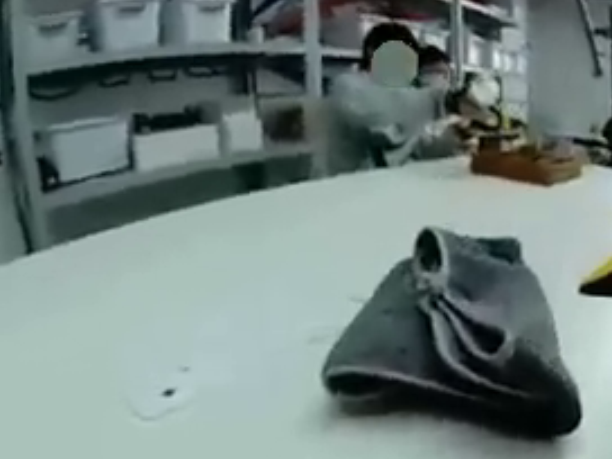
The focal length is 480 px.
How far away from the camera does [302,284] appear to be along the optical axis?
1.824 feet

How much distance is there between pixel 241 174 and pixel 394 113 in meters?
1.425

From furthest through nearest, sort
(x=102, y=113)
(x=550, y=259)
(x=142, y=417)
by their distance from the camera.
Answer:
(x=102, y=113) > (x=550, y=259) > (x=142, y=417)

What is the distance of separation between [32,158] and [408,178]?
56.36 inches

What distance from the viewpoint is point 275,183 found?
3108 mm

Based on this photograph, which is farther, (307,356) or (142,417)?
(307,356)

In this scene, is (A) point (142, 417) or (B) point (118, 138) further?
(B) point (118, 138)

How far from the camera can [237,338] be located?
1.439 feet

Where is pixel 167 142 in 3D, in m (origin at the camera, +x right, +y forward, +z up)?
(-0.673, 2.273, 0.446)

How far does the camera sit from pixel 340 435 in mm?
297

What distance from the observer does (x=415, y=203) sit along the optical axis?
3.125ft

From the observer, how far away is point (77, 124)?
1.988 m

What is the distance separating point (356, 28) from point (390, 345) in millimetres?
2929

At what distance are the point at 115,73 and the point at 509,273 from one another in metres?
2.557

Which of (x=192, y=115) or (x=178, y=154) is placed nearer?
(x=178, y=154)

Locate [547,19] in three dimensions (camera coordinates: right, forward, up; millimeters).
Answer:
(2867, 4926, 2738)

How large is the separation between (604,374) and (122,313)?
0.497 metres

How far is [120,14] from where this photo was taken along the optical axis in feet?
5.905

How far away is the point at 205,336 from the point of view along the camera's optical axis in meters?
0.446

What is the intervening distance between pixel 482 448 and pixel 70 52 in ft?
7.148

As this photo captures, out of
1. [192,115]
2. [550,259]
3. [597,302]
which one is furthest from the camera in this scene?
[192,115]

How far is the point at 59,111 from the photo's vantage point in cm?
225.6

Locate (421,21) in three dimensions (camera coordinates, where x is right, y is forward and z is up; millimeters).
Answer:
(980, 3836, 1868)
